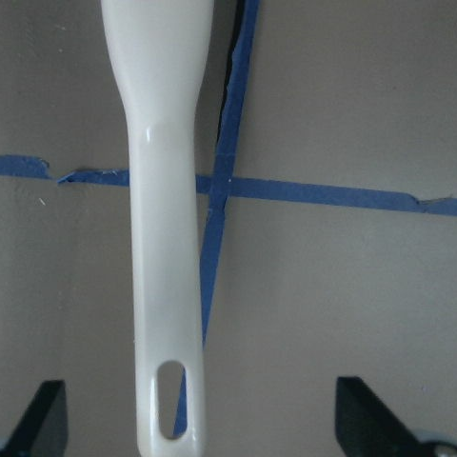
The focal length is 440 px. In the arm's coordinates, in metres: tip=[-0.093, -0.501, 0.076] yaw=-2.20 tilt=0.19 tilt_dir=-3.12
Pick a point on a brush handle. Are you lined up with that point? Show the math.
Brush handle: pixel (158, 38)
Where the gripper would land: (199, 391)
Gap right in the image ≈ -0.010 m
Gap up in the image ≈ 0.121 m
Image right, in the arm's axes = (cos(yaw), sin(yaw)) = (cos(-2.20), sin(-2.20)) = (-0.589, -0.808)
Image up, in the arm's axes = (-sin(yaw), cos(yaw)) = (0.808, -0.589)
Move = gap right × image right + gap up × image up = -0.010 × (-0.589, -0.808) + 0.121 × (0.808, -0.589) = (0.104, -0.063) m
New position = tip + move = (-0.093, -0.501) + (0.104, -0.063) = (0.011, -0.564) m
Distance to move = √(0.104² + (-0.063)²) = 0.122 m
Lined up (within 0.02 m)? 0.122 ≥ 0.02, so no
